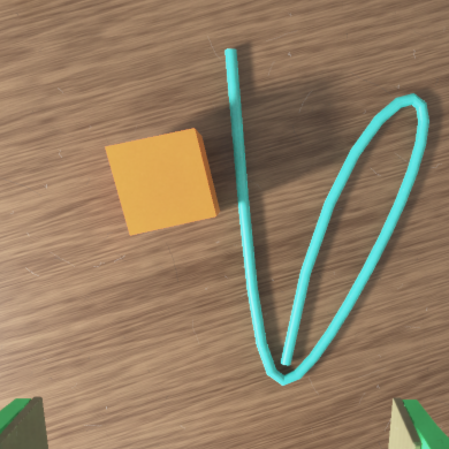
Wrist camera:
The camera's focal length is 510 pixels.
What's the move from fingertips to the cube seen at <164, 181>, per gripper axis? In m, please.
left: 0.04, up: 0.04 and forward: 0.16
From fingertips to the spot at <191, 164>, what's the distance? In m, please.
0.17
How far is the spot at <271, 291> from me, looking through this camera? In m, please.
0.32
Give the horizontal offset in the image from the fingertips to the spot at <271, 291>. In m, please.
right: 0.01
